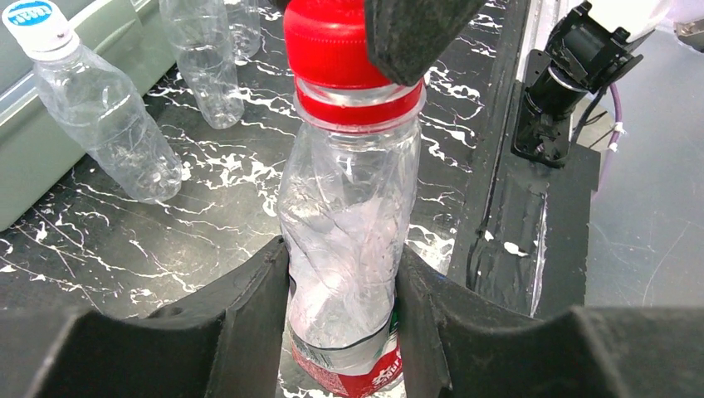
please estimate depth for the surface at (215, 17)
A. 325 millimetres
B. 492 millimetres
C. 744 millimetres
A. 325 millimetres
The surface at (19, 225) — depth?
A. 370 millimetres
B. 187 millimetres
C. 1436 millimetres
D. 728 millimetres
A. 370 millimetres
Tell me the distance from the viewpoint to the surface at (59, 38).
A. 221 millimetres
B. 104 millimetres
A. 221 millimetres
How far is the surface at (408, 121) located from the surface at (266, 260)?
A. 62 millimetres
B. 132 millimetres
A. 62 millimetres
